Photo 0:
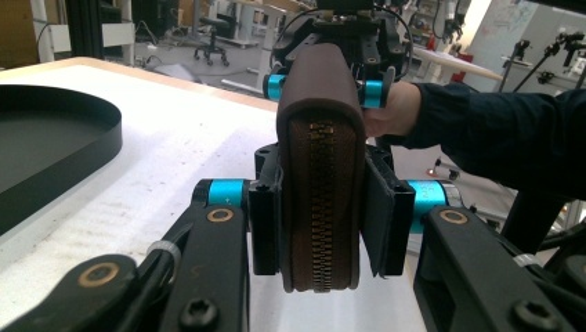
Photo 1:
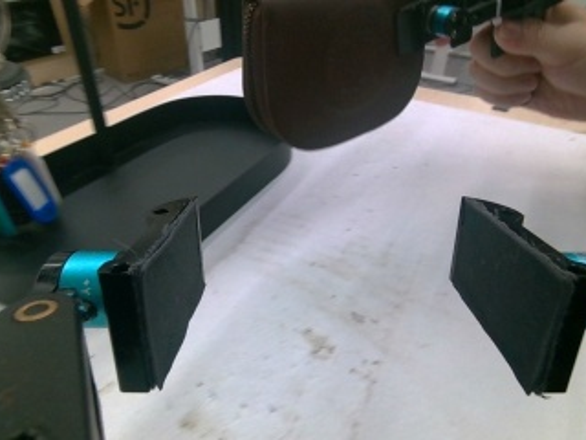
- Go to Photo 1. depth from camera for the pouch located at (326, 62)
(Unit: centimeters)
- ~20.3 cm
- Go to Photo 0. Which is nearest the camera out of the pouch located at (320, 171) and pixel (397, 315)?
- the pouch located at (320, 171)
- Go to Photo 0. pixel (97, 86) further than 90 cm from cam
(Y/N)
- N
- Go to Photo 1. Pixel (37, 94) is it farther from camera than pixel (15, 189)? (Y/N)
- Y
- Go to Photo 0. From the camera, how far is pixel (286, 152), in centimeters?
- ~8.7 cm
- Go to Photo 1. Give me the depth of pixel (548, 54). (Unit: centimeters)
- ~26.0 cm
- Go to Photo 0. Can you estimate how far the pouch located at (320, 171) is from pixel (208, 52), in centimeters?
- ~356.8 cm
